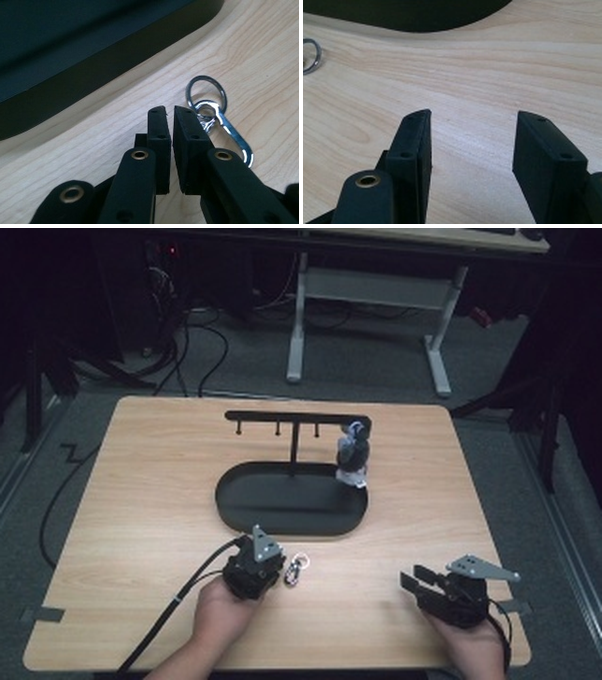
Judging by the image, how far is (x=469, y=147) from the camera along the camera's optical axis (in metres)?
0.158

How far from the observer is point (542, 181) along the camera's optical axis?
0.080 meters

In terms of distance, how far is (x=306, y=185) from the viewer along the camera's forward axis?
0.536 ft

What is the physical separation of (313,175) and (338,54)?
10.8 centimetres

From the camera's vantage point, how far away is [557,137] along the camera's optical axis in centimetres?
8.4

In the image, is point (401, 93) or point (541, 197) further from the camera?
point (401, 93)

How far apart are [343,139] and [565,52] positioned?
150mm

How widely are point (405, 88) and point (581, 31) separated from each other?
12.3 cm

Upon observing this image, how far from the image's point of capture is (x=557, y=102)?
16.5cm

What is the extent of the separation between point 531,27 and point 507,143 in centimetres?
9.6

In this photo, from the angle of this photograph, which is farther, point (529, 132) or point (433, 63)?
point (433, 63)

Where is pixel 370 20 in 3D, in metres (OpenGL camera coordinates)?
(-0.068, 0.076, -0.245)

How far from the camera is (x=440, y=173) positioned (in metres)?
0.152

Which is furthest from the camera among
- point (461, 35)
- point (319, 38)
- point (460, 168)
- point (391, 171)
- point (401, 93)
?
point (319, 38)

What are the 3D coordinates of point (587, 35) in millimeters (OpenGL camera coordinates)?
(88, 50, -193)

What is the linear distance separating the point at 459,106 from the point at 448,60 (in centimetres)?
4.3

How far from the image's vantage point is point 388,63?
0.216 metres

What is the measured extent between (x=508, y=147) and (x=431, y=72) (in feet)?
0.258

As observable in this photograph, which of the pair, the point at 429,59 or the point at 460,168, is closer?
the point at 460,168

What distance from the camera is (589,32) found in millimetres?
194

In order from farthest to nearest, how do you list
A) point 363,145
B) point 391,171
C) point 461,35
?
point 461,35
point 363,145
point 391,171

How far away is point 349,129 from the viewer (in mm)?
184

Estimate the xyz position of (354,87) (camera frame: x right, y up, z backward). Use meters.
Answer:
(-0.069, 0.017, -0.207)
